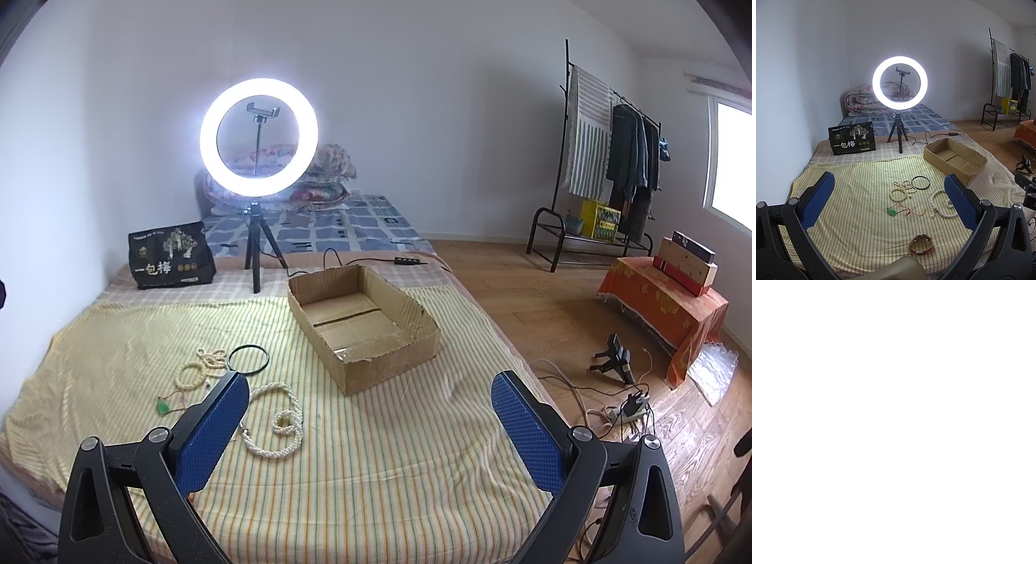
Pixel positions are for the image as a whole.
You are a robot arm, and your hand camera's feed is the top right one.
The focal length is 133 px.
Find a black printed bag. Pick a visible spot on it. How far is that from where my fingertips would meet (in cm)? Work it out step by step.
Where the fingertips would meet: pixel (888, 170), depth ≈ 13.1 cm
Black printed bag: pixel (852, 141), depth ≈ 66.4 cm
Ahead = object depth - fingertip depth = 66.4 - 13.1 = 53.3 cm
Right of the fingertips ≈ -18.2 cm
Down from the fingertips ≈ -0.8 cm
Straight-line distance = √(ahead² + right² + down²) = √(53.3² + (-18.2)² + (-0.8)²) = 56.3 cm
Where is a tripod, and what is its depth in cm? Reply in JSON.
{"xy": [898, 126], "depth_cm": 67.5}
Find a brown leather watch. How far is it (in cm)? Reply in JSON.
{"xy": [920, 244], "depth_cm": 24.6}
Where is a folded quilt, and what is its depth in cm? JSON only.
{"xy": [864, 100], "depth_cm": 132.1}
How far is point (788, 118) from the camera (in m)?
0.45
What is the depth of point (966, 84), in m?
1.78
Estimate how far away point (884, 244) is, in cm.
25.5
